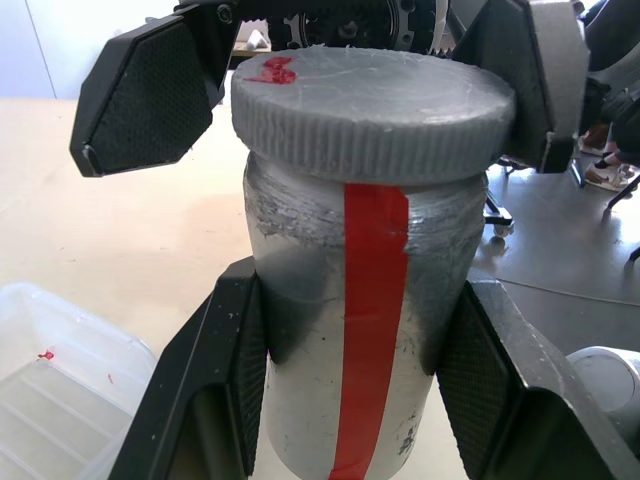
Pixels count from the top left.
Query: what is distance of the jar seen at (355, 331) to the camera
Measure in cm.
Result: 6.7 cm.
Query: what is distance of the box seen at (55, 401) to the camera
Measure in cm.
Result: 18.5 cm.
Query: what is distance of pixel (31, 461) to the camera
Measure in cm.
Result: 16.2 cm.
